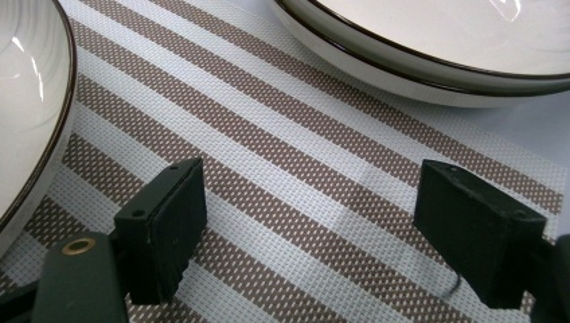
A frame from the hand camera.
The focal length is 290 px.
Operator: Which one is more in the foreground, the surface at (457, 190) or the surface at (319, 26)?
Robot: surface at (457, 190)
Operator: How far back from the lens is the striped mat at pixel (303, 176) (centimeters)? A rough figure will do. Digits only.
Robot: 11
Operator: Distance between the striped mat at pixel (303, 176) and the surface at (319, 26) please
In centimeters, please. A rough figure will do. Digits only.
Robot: 6
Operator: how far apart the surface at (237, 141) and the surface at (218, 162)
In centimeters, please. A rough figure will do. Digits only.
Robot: 1
